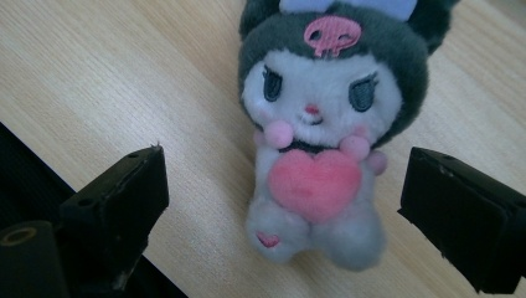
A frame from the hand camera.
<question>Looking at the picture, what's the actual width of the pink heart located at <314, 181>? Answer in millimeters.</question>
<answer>roughly 27 millimeters</answer>
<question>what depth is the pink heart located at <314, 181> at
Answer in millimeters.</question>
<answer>roughly 88 millimeters</answer>
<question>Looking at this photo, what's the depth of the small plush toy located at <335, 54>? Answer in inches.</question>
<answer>roughly 3.5 inches</answer>
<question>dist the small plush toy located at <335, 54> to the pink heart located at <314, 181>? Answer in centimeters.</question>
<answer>roughly 4.3 centimeters</answer>
